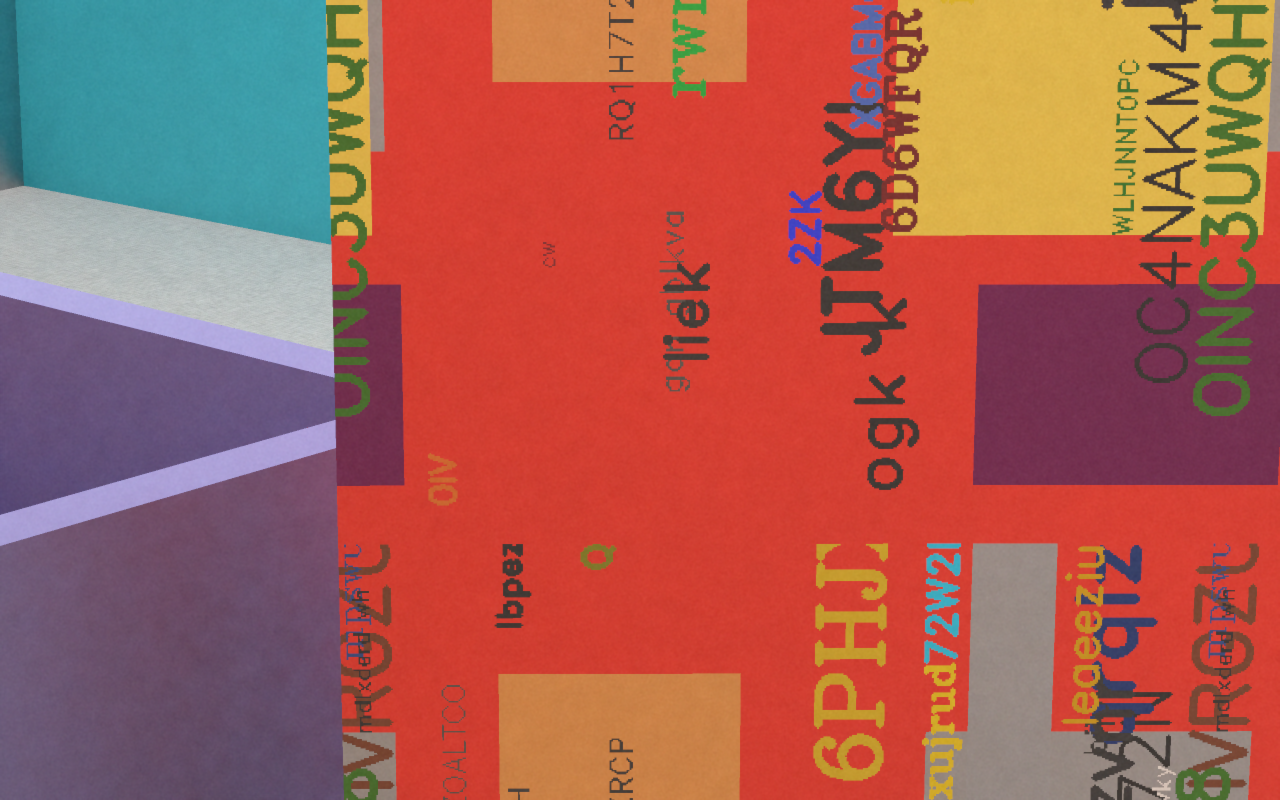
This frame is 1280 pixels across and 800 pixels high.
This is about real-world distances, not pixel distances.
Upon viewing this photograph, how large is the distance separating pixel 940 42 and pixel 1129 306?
1.96 inches

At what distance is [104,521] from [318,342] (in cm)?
350.6

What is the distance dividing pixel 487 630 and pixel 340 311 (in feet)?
0.181

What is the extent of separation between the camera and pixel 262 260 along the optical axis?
4.470 metres

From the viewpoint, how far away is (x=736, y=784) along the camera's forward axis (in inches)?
21.45

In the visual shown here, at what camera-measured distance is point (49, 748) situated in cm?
57.3

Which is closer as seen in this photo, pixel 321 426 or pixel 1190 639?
pixel 1190 639

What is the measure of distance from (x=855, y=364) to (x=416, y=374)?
6.6 cm

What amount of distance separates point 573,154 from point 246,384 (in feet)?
0.569

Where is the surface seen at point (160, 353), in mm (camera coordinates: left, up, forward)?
(95, 9, 690)

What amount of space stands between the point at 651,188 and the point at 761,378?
3.4cm

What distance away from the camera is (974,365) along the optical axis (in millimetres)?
527

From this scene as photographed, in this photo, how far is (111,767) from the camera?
0.585m

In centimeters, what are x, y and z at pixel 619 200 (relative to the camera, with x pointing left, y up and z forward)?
(0.3, 3.0, 52.0)

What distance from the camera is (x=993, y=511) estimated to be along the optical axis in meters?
0.533

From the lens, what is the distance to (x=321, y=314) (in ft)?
13.766

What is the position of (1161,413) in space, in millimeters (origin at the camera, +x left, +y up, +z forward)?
(-79, -2, 529)

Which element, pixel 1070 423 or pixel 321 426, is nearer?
pixel 1070 423

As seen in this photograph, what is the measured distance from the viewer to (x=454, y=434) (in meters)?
0.529

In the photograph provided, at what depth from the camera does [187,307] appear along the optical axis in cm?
422.9

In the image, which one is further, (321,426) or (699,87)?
(321,426)
